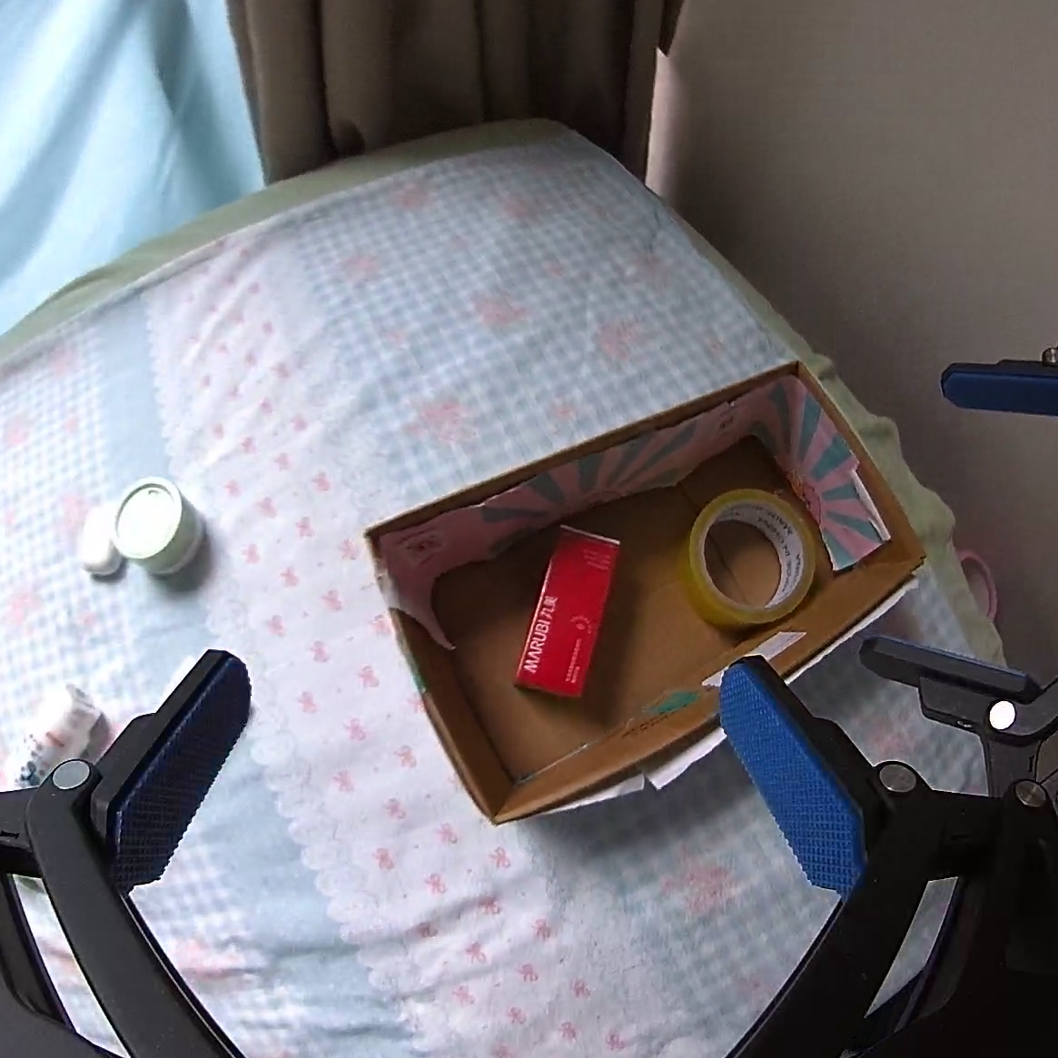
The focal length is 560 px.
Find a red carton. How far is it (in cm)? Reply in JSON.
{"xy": [568, 611], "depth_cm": 33.6}
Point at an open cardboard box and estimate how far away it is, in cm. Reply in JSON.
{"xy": [886, 579], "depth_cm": 28.8}
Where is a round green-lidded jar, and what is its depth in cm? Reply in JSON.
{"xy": [157, 525], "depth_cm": 37.1}
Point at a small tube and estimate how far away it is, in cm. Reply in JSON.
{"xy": [54, 729], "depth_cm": 30.3}
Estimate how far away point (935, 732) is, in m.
0.31
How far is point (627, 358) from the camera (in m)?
0.46
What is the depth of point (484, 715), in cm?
34.6
